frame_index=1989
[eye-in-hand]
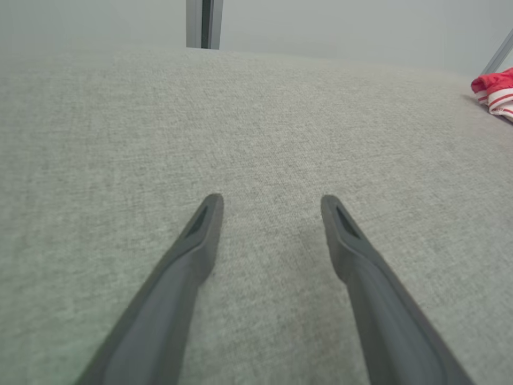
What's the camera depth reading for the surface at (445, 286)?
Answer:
10.4 cm.
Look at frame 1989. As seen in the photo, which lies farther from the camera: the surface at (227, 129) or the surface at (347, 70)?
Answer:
The surface at (347, 70).
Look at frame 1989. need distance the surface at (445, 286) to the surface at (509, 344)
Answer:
3.2 cm.
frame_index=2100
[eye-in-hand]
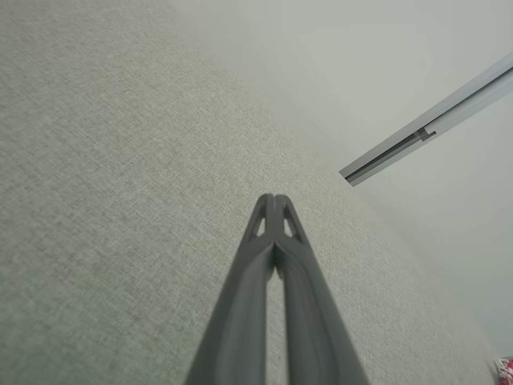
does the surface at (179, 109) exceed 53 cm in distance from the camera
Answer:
No.
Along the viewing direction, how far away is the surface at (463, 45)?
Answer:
49.0 cm.
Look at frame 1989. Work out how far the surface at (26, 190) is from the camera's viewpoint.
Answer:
11.3 cm.
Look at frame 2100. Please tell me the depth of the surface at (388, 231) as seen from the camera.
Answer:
40.2 cm.
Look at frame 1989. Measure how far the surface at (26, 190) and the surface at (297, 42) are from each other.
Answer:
63.4 cm.
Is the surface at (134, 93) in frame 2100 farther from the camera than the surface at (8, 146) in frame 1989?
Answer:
Yes.
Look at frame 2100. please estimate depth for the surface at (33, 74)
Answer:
16.6 cm.
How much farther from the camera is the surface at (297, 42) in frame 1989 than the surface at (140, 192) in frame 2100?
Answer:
43.5 cm.
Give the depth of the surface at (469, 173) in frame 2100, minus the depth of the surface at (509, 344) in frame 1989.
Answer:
53.4 cm.
